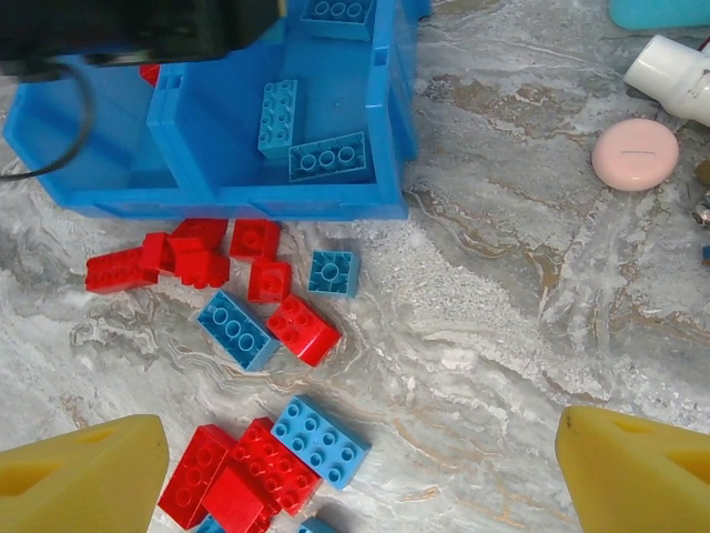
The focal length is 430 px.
Measure the blue brick located at (314, 435) for me, longest side. Report lengths in m. A rough figure will do.
Answer:
0.06
How far back from the lens is the blue bin located at (171, 152) (m)? A rough figure will do.
Answer:
0.30
For this image, determine the depth of the lego located at (294, 322). Report lengths in m. A rough figure will do.
Answer:
0.32
Along its longest axis, how long is the lego located at (294, 322) (m)? A rough figure will do.
Answer:
0.05
the lego located at (294, 322), width
Report lengths in m. A rough figure will do.
Answer:
0.03
Estimate depth: the blue brick located at (314, 435). Report lengths in m. A rough figure will do.
Answer:
0.30
Planning a pinch grasp: is the blue brick located at (314, 435) narrower than the 0.08 m finger gap?
Answer:
Yes.
